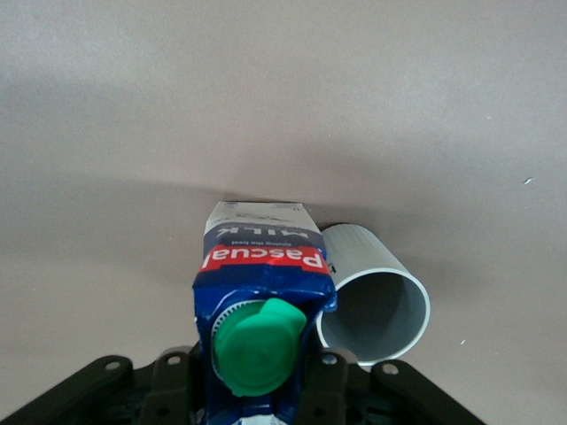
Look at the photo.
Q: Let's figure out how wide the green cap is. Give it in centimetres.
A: I'd estimate 3.0 cm.
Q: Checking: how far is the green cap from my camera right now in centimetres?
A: The green cap sits about 11.4 cm away.
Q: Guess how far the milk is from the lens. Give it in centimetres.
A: It's about 11.8 cm away.
